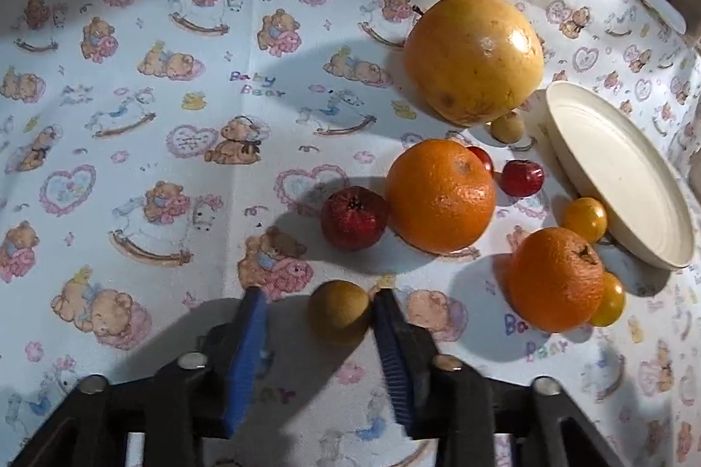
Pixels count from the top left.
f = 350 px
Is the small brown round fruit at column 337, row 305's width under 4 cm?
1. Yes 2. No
1.
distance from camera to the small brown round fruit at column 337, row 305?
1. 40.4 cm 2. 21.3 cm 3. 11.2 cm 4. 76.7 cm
3.
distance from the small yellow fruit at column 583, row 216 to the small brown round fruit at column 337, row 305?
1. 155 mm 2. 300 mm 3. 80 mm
1.
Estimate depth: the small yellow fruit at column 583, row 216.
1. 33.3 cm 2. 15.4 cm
2.
